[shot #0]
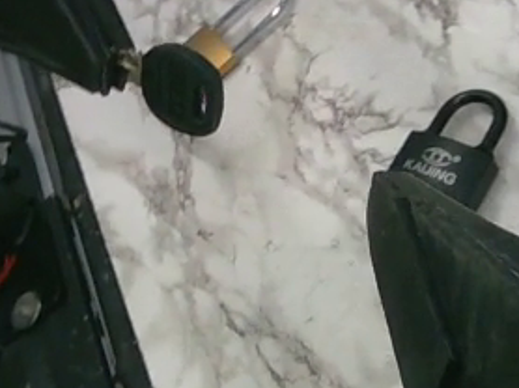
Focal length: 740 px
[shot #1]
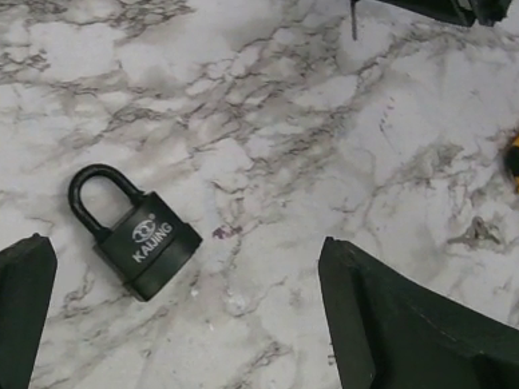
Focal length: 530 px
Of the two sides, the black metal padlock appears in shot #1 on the left.
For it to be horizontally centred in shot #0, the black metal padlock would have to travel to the left.
